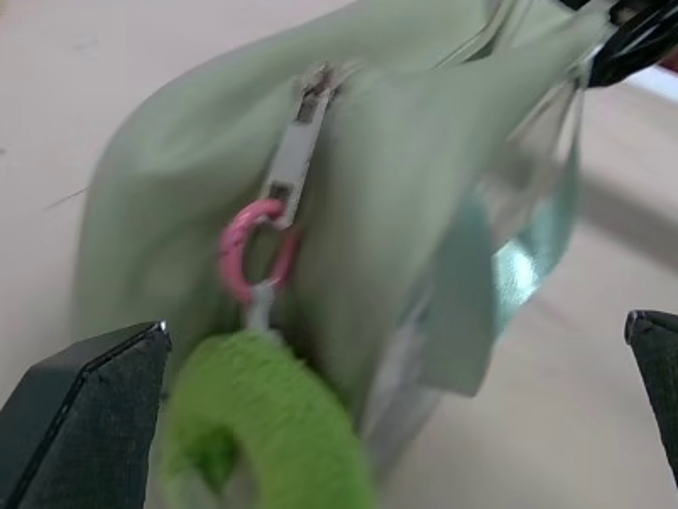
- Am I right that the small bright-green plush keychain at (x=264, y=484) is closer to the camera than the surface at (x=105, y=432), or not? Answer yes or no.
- no
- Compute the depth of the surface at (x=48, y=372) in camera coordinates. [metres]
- 0.075 metres
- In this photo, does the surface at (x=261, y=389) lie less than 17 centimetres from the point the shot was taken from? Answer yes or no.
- yes
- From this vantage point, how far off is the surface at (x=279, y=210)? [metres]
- 0.137 metres
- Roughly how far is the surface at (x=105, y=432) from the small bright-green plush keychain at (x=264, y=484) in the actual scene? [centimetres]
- 5.2 centimetres
